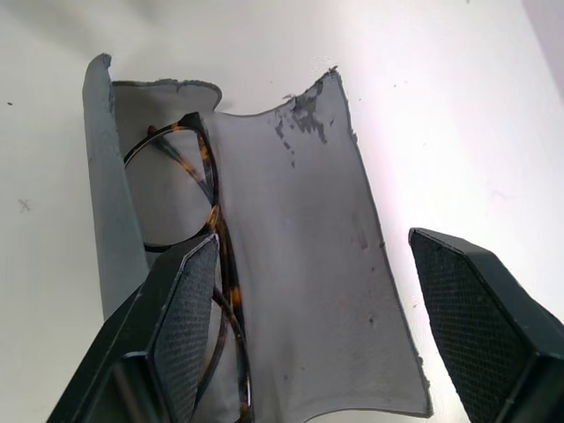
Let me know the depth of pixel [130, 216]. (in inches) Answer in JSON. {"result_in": 4.2}
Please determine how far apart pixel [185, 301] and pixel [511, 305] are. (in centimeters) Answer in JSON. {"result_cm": 6.3}
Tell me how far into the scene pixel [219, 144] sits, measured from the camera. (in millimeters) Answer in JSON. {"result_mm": 171}
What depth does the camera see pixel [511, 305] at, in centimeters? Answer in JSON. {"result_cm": 6.3}
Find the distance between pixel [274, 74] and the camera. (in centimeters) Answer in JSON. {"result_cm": 19.7}
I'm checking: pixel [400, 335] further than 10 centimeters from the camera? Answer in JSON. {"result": true}
